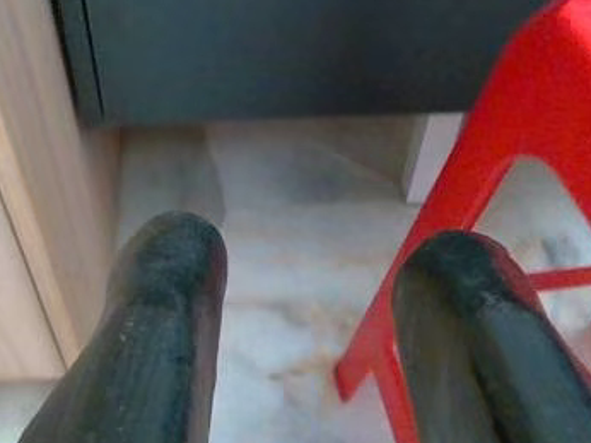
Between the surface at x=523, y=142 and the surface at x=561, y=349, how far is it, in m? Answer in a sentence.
The 3D distance between the surface at x=561, y=349 and the surface at x=523, y=142 comes to 0.314 m.
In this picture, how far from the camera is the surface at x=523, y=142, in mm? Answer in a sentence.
The surface at x=523, y=142 is at a depth of 369 mm.
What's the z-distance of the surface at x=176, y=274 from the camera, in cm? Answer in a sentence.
Looking through the camera, the surface at x=176, y=274 is about 8.3 cm away.
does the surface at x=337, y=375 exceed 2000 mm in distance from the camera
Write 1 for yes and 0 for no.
0
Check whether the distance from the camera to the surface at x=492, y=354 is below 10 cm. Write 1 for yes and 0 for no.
1
